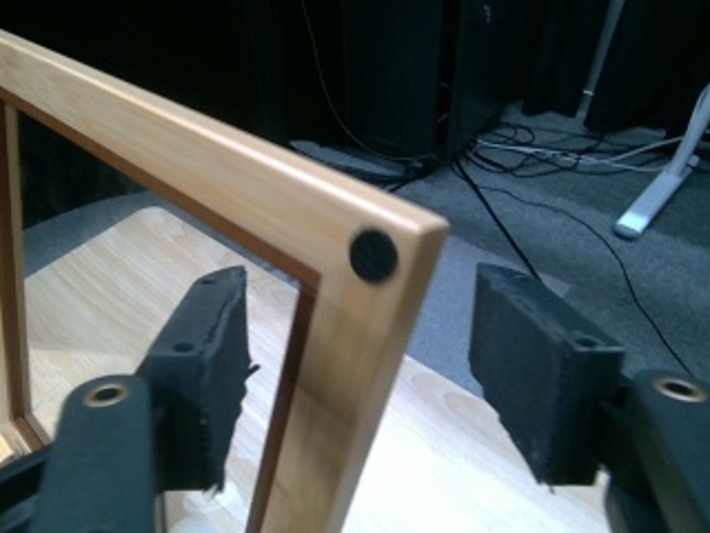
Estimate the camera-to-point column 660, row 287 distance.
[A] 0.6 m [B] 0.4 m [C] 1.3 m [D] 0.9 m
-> C
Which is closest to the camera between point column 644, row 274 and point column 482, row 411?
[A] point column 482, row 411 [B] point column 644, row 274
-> A
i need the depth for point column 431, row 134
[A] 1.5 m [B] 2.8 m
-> A
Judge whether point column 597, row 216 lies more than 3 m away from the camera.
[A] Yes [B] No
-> B
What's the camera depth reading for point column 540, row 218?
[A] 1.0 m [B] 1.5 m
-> B
